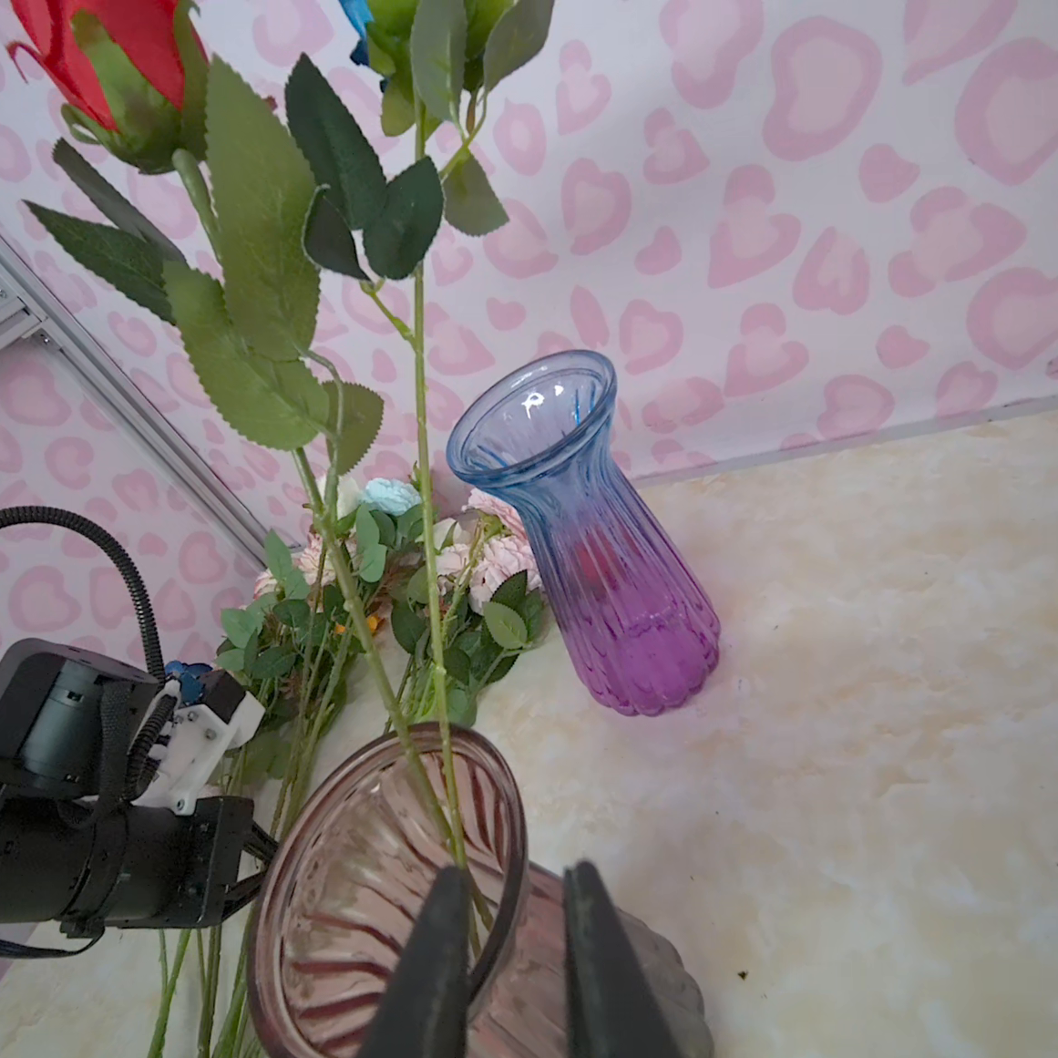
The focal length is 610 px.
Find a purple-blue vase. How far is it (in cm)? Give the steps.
Location: (629, 601)
Edge pixels: (513, 373), (655, 713)
Size in the image = sqrt((655 - 513)**2 + (713 - 373)**2) = 368 px
Physical size ~ 22.6 cm
Distance = focal length * physical size / size in the image = 610 * 22.6 / 368 = 37.5 cm
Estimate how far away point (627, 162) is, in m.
0.450
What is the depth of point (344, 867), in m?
0.213
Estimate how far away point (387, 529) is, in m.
0.595
